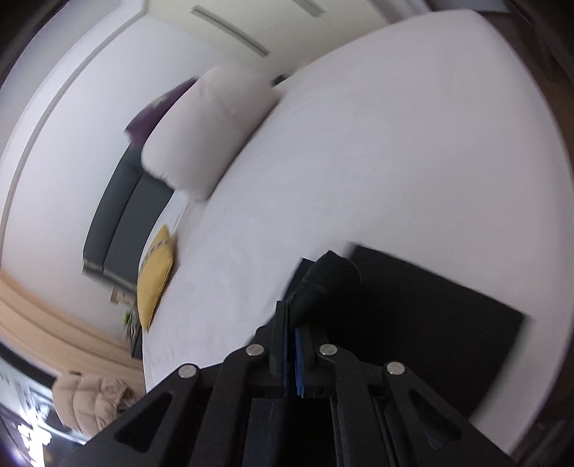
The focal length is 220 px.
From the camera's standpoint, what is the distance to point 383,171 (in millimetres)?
279

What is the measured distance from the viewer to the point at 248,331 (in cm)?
34.8

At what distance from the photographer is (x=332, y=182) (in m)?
0.356

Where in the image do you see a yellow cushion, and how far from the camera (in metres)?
(155, 272), 0.858 metres

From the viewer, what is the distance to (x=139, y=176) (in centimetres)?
146.7

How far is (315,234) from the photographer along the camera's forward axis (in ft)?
1.090

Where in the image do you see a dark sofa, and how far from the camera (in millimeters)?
(121,212), 1439 millimeters

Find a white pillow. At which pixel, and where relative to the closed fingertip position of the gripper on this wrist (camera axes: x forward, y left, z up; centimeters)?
[208, 132], offset (60.9, 30.7, 47.4)

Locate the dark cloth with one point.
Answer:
[430, 316]

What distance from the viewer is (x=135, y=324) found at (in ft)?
5.032

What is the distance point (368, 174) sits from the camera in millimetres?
300

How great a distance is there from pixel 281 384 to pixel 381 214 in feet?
0.800

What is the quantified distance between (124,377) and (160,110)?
1816mm

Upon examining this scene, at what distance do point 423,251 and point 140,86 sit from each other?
2.373 meters

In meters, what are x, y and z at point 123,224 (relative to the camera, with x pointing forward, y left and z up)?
(1.467, 1.363, 0.173)

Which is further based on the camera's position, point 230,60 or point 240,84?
point 230,60

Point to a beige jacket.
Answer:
(89, 399)

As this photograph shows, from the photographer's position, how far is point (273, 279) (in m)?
0.360

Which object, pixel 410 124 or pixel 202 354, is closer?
pixel 410 124

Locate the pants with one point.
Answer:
(323, 280)

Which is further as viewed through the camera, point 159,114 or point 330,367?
point 159,114

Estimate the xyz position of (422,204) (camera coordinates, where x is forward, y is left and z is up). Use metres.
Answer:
(0.216, -0.157, 0.047)

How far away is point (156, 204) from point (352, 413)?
6.363ft
